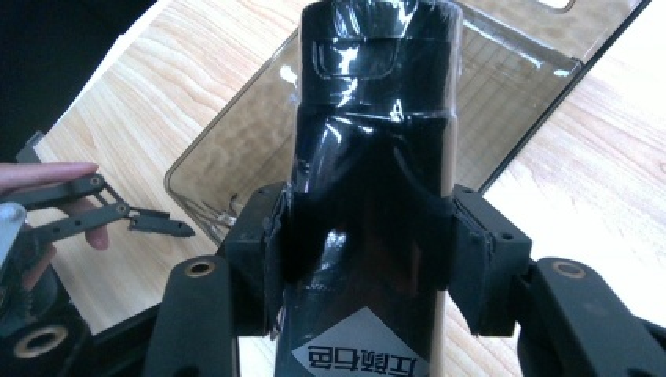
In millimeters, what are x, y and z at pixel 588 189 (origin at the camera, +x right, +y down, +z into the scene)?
(169, 1, 224)

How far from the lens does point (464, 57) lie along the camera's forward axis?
10.48 inches

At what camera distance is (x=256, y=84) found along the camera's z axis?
0.730 ft

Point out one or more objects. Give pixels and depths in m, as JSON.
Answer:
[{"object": "bin", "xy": [520, 87], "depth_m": 0.250}, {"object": "bottle", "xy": [373, 150], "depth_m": 0.074}]

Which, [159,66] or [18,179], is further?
[159,66]

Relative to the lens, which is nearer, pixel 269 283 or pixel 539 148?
pixel 269 283

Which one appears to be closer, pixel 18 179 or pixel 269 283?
pixel 269 283

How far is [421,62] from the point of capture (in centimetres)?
7.3

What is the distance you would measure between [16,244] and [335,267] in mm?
195

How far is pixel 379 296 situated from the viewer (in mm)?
77

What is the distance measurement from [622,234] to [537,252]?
0.05 meters

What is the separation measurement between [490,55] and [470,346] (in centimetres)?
21.1

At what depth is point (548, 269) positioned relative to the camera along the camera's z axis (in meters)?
0.07

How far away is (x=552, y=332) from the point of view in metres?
0.06

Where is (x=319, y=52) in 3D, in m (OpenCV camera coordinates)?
(-0.003, -0.030, 0.076)

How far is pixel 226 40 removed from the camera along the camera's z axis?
33.6 centimetres

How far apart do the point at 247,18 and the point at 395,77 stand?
1.037 feet

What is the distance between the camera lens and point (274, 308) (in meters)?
0.08
